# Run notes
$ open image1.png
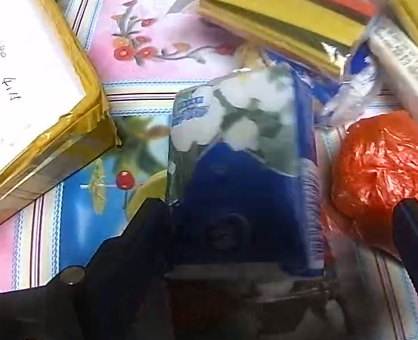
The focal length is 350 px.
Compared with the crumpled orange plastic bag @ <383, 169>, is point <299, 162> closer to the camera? Yes.
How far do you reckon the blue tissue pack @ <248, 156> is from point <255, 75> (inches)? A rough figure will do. The distance is about 1 inch.
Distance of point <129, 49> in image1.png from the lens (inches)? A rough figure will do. About 8 inches.
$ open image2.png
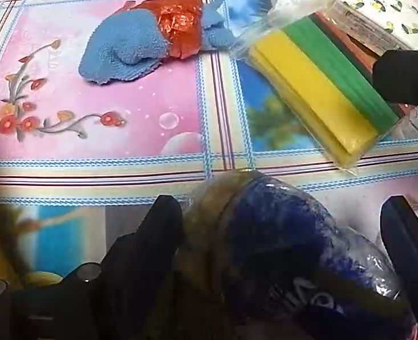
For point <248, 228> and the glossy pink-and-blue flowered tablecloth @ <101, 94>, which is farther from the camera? The glossy pink-and-blue flowered tablecloth @ <101, 94>, I'd say.
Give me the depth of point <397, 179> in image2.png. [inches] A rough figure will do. The camera is 6 inches from point <397, 179> in image2.png.
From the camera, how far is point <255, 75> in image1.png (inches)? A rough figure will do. 5 inches.
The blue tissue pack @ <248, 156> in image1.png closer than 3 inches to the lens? No.
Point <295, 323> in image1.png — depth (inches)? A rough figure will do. It's about 5 inches away.
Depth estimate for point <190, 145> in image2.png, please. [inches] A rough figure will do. Somewhere near 7 inches.
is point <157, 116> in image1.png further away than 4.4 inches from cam Yes.
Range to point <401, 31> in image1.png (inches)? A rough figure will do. 6 inches, roughly.
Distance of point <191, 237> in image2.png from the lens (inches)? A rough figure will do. I'd estimate 5 inches.
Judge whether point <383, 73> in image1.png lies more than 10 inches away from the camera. No.
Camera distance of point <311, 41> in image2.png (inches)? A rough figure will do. Roughly 7 inches from the viewpoint.
